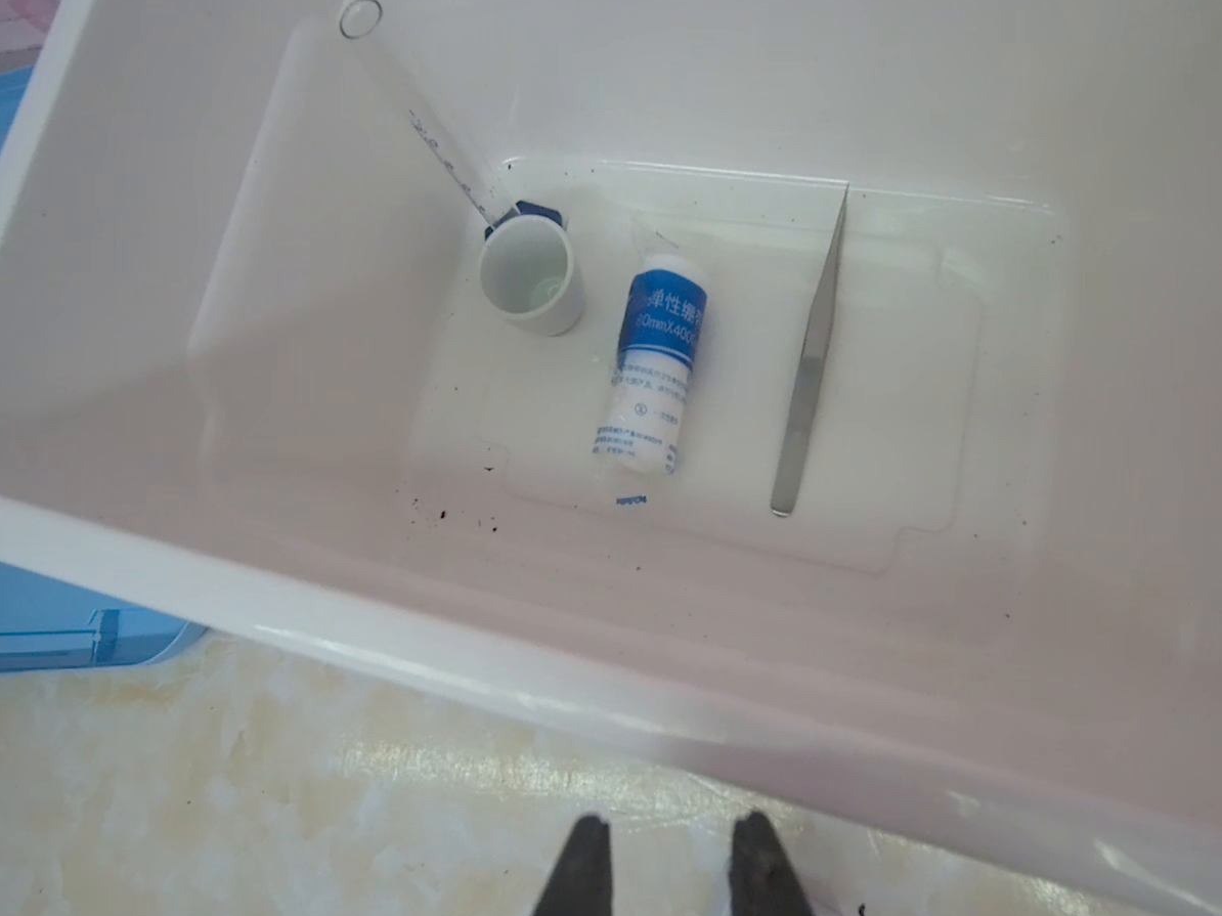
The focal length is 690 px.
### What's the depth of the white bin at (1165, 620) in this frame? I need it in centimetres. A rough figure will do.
About 17 cm

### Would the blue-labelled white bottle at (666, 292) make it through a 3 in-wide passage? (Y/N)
Y

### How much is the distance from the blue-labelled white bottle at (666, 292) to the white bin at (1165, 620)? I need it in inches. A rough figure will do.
About 8 in

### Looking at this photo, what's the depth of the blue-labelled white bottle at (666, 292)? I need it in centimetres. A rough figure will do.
About 28 cm

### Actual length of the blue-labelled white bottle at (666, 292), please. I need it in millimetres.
About 88 mm

